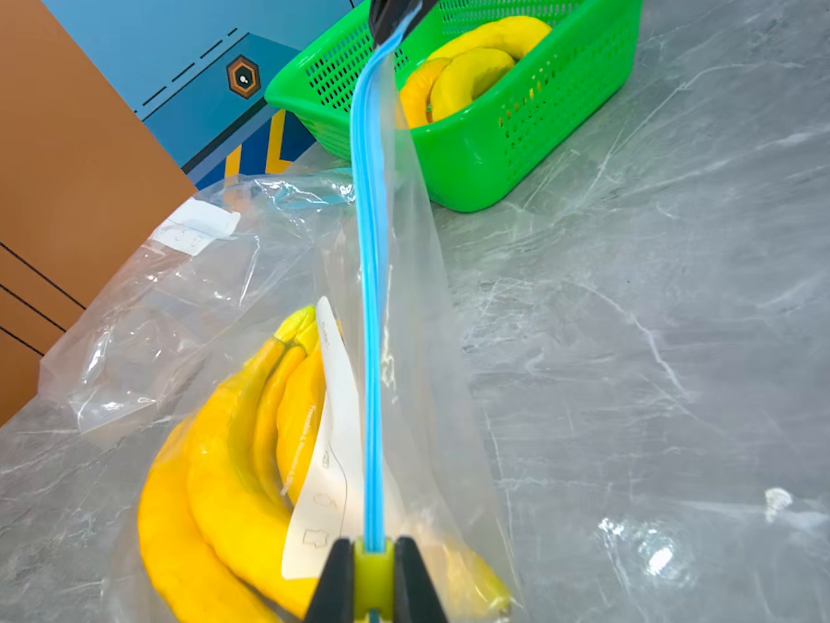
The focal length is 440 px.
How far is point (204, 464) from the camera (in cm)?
22.3
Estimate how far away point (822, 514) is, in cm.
16.4
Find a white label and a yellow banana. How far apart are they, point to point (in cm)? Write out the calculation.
White label: pixel (197, 225), depth ≈ 39.6 cm
Yellow banana: pixel (513, 35), depth ≈ 42.4 cm
Gap in the image plane ≈ 34.5 cm
Depth gap = 42.4 - 39.6 = 2.8 cm
Straight-line distance = sqrt(gap in the image plane^2 + depth gap^2) = sqrt(34.5^2 + 2.8^2) = 34.6 cm
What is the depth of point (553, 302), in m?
0.275
